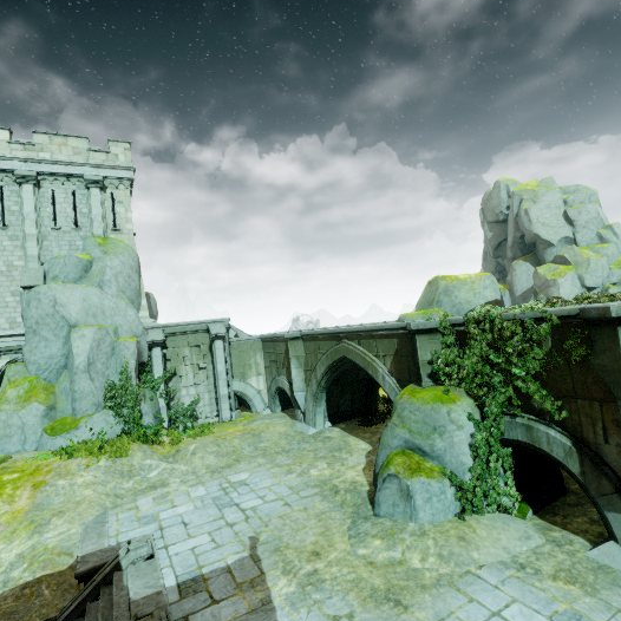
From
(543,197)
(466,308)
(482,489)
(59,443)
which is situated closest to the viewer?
(482,489)

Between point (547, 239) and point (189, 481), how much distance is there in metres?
40.9

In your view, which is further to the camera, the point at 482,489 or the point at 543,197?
the point at 543,197

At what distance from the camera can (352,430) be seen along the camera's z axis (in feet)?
59.5

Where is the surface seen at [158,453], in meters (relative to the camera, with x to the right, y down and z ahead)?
(-6.68, 6.30, 16.53)

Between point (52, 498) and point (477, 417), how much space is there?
13893 mm

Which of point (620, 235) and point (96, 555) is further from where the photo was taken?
point (620, 235)

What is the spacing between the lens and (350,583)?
7751mm

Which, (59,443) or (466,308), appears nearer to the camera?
(466,308)

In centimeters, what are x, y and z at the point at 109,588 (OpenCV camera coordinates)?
(-463, 639, 868)

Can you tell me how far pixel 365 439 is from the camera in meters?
16.6

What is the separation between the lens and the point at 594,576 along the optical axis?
24.0 ft

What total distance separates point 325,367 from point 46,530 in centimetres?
1117

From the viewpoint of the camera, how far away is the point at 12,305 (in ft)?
60.4

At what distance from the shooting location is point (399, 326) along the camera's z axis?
41.5 feet

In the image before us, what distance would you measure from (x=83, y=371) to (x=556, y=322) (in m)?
18.1

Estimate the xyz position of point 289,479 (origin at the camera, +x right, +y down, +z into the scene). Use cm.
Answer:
(-74, 592, 1330)

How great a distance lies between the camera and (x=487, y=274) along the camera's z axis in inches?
590

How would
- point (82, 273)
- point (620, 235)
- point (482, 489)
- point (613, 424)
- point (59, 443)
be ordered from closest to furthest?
point (613, 424) → point (482, 489) → point (59, 443) → point (82, 273) → point (620, 235)

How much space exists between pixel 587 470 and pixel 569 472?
0.43 m

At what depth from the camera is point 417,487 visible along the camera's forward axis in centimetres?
933

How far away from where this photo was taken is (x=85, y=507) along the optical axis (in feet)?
40.4

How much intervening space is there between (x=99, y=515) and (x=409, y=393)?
10.5 meters
